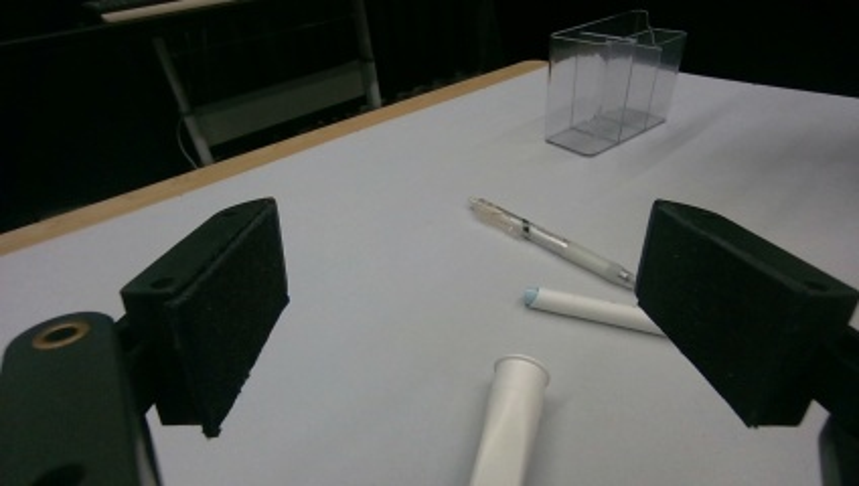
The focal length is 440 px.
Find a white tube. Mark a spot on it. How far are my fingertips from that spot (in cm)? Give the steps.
Where the fingertips would meet: pixel (468, 251), depth ≈ 11.2 cm
White tube: pixel (513, 408), depth ≈ 18.8 cm
Forward = object depth − fingertip depth = 18.8 − 11.2 = 7.6 cm
Right of the fingertips ≈ 2.6 cm
Down from the fingertips ≈ 6.9 cm
Straight-line distance = √(forward² + right² + down²) = √(7.6² + 2.6² + 6.9²) = 10.6 cm
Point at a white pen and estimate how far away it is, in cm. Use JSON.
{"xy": [497, 217], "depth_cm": 33.9}
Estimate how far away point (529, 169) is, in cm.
40.9
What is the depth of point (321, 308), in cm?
28.4
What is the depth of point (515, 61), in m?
1.505
